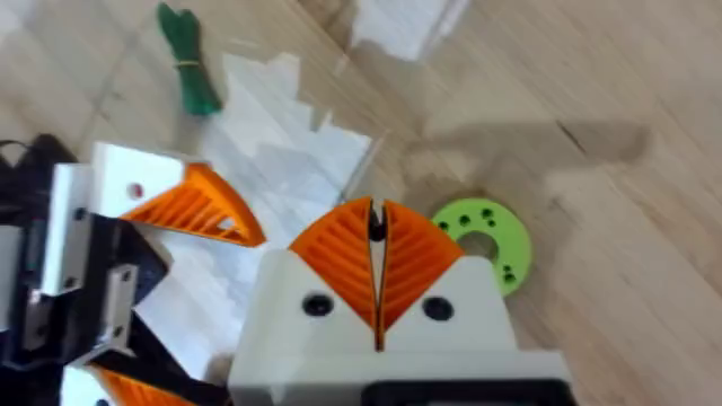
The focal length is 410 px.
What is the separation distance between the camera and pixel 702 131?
1.070 ft

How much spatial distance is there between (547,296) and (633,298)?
0.068 m

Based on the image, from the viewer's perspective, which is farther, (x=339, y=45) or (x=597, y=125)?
(x=339, y=45)

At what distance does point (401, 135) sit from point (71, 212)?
25.2 cm

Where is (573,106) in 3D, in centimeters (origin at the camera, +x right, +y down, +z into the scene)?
(17.3, -7.6, 34.3)

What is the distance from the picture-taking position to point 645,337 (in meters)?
0.348

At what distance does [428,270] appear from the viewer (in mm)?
153

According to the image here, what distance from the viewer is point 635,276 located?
0.346 meters

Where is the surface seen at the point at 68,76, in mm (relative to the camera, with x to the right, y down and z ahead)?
(-321, -131, 445)

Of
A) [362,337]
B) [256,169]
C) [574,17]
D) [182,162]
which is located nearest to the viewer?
[362,337]

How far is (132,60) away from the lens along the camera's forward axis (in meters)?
0.425

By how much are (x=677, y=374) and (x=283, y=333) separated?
0.379 m

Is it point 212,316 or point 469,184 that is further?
point 212,316

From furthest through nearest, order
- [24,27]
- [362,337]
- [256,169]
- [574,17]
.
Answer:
[24,27], [256,169], [574,17], [362,337]

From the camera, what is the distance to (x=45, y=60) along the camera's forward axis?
448 millimetres

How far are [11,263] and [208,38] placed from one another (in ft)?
0.871

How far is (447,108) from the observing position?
1.192 feet

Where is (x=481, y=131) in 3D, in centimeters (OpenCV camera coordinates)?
(10.0, -5.7, 36.0)

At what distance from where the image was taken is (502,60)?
13.78 inches

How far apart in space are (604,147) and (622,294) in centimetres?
12.6

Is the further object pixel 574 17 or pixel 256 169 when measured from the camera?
pixel 256 169

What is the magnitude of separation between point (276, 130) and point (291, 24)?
9.9 cm

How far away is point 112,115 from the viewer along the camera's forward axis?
0.438 metres
